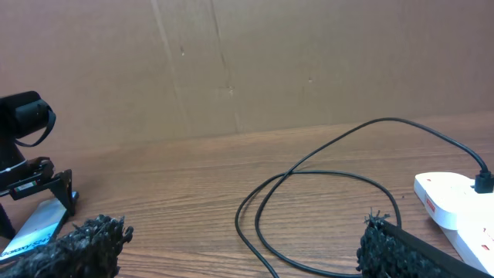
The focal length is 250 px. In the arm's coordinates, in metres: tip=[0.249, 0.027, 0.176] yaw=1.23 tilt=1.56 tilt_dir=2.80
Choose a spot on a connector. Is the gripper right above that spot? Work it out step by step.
Connector: at (484, 178)
Spot straight below the gripper: below the picture
Gap right in the picture ~ 0.224 m
Gap up in the picture ~ 0.139 m
Picture right, in the arm's axes = (cos(yaw), sin(yaw)) = (cos(1.23), sin(1.23)) = (0.334, 0.942)
Picture up, in the arm's axes = (-sin(yaw), cos(yaw)) = (-0.942, 0.334)
Move = gap right * picture right + gap up * picture up = 0.224 * (0.334, 0.942) + 0.139 * (-0.942, 0.334) = (-0.056, 0.257) m
New position = tip + move = (0.249, 0.027) + (-0.056, 0.257) = (0.193, 0.284) m
Length of the move = sqrt((-0.056)**2 + 0.257**2) = 0.263 m
Lined up (within 0.02 m)? 0.263 >= 0.02, so no
